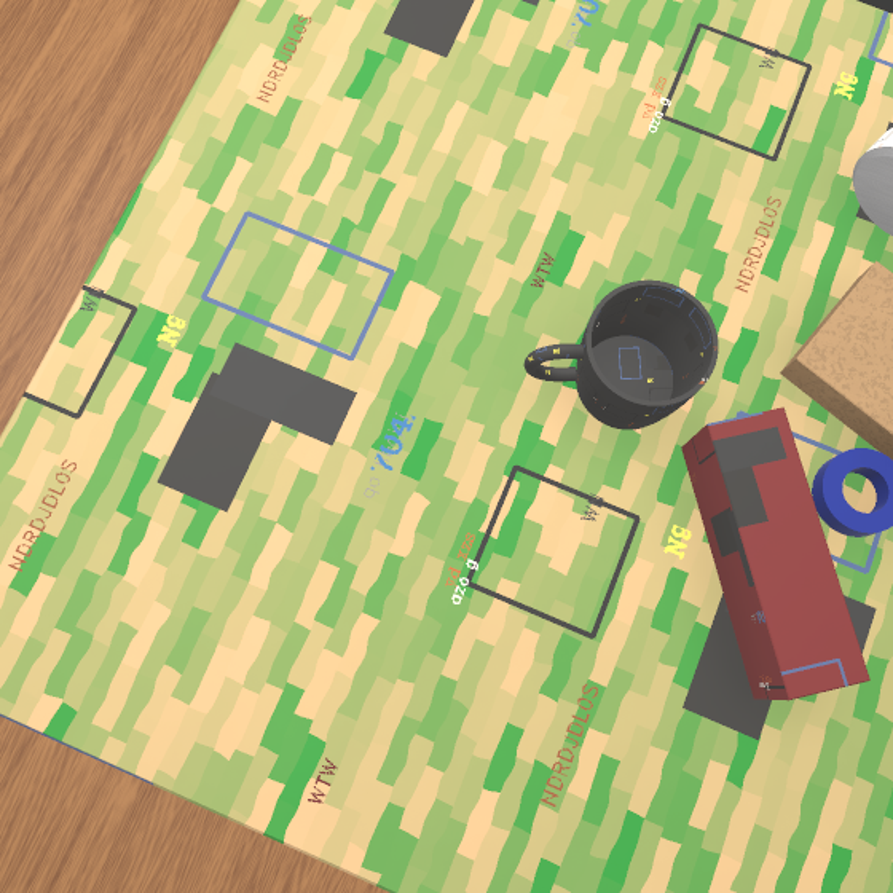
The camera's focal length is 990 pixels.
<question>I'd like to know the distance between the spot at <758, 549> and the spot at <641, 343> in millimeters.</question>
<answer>177</answer>
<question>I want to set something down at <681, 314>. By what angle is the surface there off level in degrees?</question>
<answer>88</answer>
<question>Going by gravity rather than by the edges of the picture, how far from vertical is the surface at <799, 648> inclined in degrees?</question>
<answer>90</answer>
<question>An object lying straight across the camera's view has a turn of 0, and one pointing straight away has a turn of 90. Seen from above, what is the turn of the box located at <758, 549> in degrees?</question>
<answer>77</answer>
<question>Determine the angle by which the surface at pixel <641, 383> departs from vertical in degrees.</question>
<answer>90</answer>
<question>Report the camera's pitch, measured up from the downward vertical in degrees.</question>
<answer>14</answer>
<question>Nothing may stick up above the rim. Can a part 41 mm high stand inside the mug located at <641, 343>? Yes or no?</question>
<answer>yes</answer>
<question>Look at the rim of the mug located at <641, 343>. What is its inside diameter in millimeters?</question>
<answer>78</answer>
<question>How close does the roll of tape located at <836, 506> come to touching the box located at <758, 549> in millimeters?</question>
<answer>28</answer>
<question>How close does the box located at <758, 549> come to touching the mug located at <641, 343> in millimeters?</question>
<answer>19</answer>
